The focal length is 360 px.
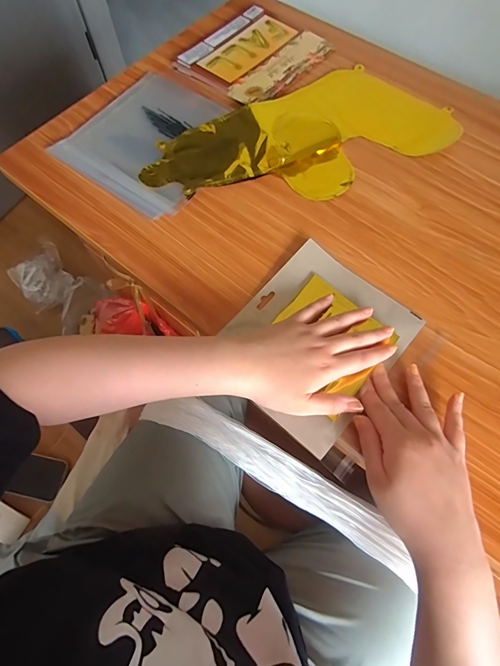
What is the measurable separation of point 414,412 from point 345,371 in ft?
0.241

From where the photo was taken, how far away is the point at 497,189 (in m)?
0.478

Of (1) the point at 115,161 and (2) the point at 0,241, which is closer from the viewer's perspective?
(1) the point at 115,161

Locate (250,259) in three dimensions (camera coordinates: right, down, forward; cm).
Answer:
(0.0, -8.8, 43.7)

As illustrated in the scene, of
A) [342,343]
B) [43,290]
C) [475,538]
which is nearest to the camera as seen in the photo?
[475,538]

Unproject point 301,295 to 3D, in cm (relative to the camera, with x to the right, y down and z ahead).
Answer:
(6.0, -4.3, 42.0)

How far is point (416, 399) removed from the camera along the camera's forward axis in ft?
1.147

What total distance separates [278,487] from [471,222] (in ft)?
1.477

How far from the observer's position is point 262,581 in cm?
44.5

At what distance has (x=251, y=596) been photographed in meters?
0.424

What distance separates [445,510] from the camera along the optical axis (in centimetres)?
28.6

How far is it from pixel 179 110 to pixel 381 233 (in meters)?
0.337

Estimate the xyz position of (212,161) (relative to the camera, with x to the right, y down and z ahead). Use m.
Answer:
(-0.051, -0.235, 0.496)

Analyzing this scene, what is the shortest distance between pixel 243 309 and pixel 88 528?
0.362m

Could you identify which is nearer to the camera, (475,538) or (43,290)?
(475,538)

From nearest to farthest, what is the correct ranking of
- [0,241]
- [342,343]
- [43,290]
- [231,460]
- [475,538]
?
[475,538], [342,343], [231,460], [43,290], [0,241]

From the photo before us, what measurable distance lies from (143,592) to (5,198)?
1.545 m

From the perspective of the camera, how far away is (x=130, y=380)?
1.063ft

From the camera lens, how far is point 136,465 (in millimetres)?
536

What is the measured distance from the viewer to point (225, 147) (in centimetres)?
50.4

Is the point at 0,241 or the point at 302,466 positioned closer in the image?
the point at 302,466

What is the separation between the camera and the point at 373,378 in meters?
0.372

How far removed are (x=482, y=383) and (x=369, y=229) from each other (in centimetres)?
21.6
